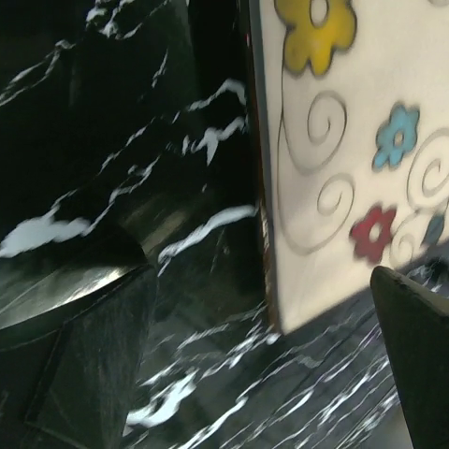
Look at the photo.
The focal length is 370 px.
i need the depth for the cream flowered plate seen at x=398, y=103 -> Roughly 18.3 centimeters.
The cream flowered plate, left of the hand or right of it? -> right
